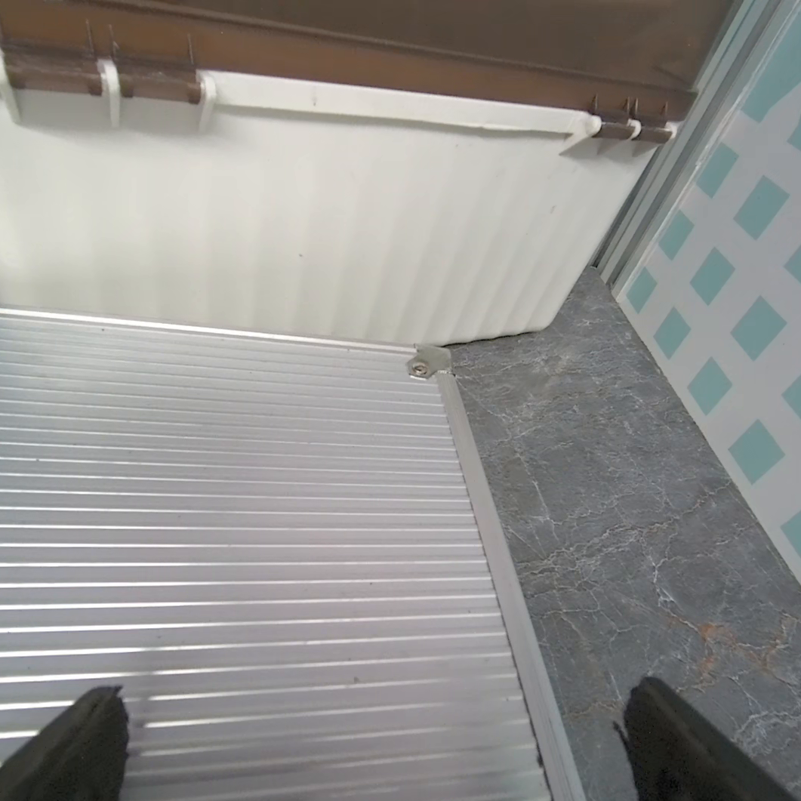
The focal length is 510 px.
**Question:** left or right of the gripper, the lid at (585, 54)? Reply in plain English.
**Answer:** Right.

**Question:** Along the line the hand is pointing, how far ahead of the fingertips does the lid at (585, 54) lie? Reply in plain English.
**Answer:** 204 mm ahead.

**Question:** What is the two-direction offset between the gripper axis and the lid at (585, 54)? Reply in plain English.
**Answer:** Go 91 mm right and 129 mm up.

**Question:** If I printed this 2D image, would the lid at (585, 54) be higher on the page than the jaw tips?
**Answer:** Yes.

